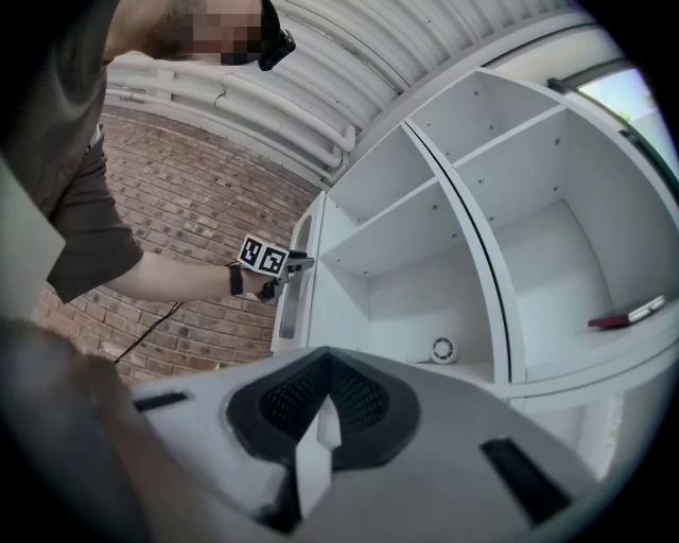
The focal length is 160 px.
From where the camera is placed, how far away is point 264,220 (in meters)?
0.889

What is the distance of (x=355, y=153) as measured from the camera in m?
1.139

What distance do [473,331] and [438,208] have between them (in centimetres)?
29.4

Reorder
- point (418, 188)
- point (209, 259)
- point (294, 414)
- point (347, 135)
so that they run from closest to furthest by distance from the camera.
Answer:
point (294, 414) → point (418, 188) → point (209, 259) → point (347, 135)

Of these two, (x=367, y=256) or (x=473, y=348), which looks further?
(x=367, y=256)

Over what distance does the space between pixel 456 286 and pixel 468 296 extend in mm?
40

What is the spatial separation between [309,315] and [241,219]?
71.0 cm

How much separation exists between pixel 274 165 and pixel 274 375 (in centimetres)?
138.0

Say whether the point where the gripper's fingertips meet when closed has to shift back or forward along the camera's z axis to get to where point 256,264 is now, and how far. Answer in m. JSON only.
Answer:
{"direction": "forward", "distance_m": 0.197}

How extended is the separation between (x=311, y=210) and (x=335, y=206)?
0.352ft

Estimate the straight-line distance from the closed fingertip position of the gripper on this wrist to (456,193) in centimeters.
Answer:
27.6

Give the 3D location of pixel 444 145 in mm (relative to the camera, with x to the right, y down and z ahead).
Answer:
(359, -407, 378)

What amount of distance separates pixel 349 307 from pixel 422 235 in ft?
1.025

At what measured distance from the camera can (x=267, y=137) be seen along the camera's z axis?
88.9 cm

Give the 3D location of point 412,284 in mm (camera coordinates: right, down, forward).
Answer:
(247, 43, 471)

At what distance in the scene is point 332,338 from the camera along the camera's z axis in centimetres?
44.9

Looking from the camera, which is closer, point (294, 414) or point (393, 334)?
point (294, 414)

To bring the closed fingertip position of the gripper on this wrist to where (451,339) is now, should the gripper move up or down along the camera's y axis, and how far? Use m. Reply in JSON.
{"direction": "down", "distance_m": 0.103}

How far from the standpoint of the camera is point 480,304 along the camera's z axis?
11.68 inches

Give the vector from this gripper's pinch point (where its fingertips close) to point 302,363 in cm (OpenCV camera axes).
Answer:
(-1.1, 0.1, -2.1)

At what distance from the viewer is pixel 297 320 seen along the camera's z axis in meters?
0.458

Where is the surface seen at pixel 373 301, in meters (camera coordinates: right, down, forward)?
(0.150, 0.114, 0.576)

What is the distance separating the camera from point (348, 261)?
0.514 m

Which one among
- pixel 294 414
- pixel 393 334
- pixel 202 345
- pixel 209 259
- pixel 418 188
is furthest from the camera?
pixel 209 259

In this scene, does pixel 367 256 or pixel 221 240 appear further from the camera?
pixel 221 240

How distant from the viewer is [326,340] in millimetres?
434

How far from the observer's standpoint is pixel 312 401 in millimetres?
84
